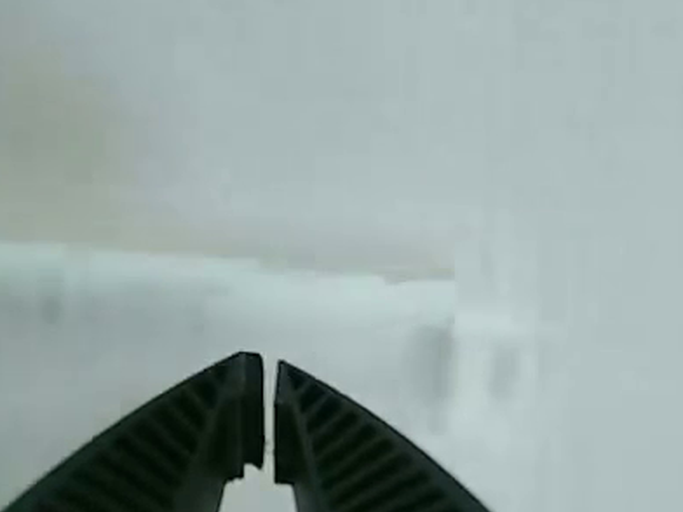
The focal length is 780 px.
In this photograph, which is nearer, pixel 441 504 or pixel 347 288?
pixel 441 504

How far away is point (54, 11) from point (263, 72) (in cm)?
5.0

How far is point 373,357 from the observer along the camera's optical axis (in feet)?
0.635

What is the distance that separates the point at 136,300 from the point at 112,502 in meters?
0.101

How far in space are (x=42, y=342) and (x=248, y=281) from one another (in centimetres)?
5.3

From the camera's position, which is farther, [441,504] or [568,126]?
[568,126]

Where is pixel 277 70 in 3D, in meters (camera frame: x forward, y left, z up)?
(0.184, 0.015, 0.043)

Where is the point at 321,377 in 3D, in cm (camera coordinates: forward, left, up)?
(19.4, 0.5, -3.0)

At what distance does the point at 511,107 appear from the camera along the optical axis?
0.184 metres

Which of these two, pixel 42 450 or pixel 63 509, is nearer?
pixel 63 509

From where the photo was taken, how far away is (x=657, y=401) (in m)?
0.198

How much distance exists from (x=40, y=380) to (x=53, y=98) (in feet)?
0.227

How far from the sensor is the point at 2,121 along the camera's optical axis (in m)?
0.183

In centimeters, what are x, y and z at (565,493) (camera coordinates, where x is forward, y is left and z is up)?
(20.0, -5.6, -6.0)

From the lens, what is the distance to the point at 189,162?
0.186 m

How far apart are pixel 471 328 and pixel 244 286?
5.6cm

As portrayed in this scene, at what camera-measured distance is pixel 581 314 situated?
0.194m

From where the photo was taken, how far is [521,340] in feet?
0.638

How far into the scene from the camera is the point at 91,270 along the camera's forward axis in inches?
7.44

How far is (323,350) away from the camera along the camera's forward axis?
193mm
